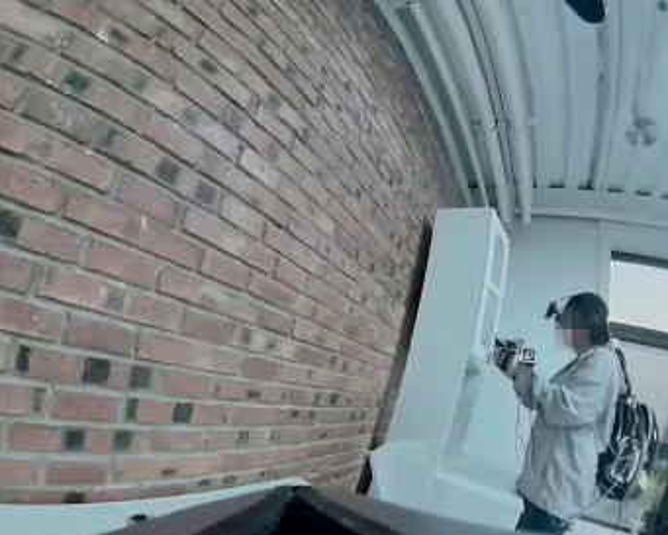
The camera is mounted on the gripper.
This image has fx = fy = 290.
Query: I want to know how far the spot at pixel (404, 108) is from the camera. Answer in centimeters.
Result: Approx. 130.0 centimeters
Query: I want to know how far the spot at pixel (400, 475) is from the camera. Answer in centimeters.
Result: Approx. 71.4 centimeters
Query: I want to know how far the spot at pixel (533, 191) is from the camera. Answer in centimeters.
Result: Approx. 240.0 centimeters
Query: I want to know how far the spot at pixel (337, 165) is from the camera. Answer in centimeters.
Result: Approx. 87.3 centimeters
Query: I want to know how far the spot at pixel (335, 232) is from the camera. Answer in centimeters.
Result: Approx. 86.8 centimeters
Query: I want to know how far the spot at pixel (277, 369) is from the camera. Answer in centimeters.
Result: Approx. 67.1 centimeters
